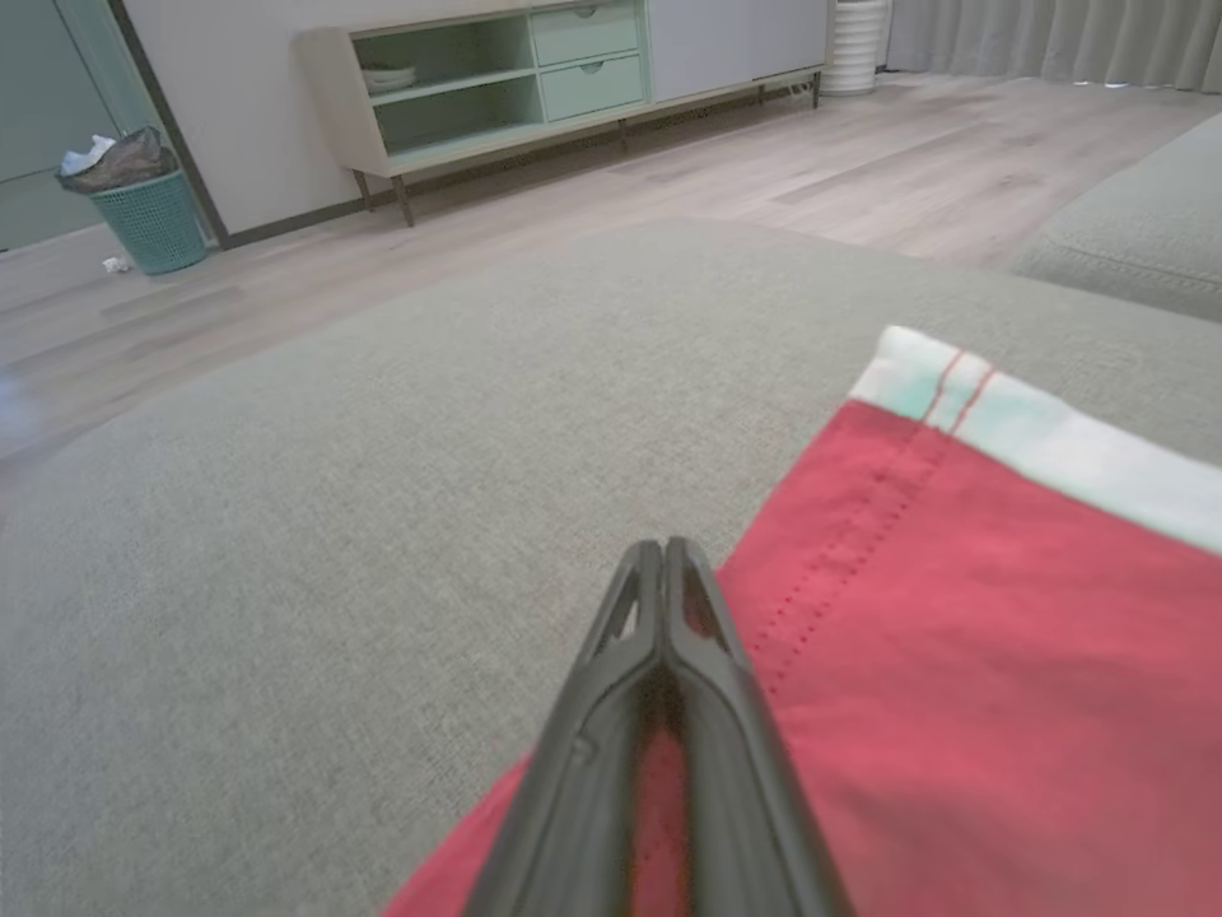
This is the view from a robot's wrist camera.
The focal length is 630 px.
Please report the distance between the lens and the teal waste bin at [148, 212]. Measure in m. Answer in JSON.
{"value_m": 1.661}
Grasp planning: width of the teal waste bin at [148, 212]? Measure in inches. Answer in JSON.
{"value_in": 8.3}
